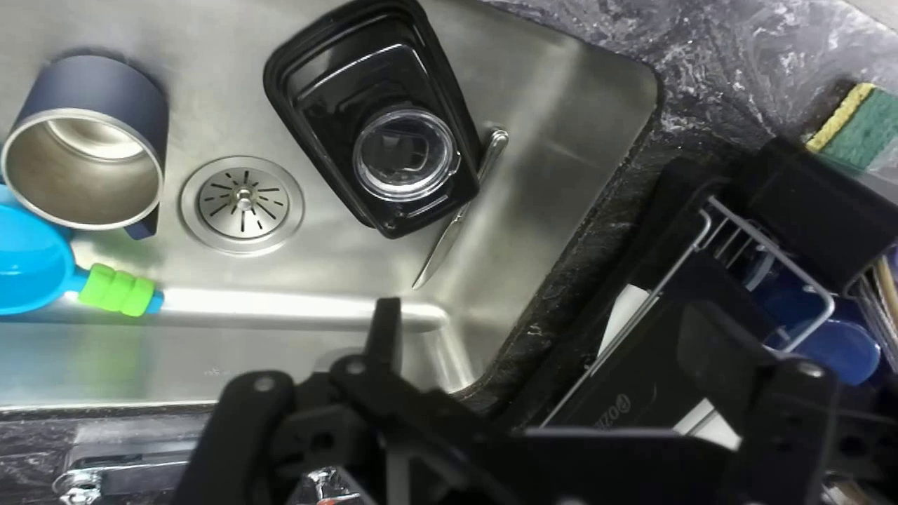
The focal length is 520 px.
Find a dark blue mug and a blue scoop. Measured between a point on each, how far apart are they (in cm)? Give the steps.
Dark blue mug: at (92, 141), depth ≈ 41.1 cm
Blue scoop: at (31, 260), depth ≈ 44.6 cm
Offset in the image plane ≈ 12.2 cm
Depth offset = 44.6 − 41.1 = 3.5 cm
Total distance = √(offset in the image plane² + depth offset²) = √(12.2² + 3.5²) = 12.7 cm
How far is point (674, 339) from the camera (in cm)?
41.2
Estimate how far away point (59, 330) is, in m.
0.465
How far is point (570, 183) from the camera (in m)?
0.488
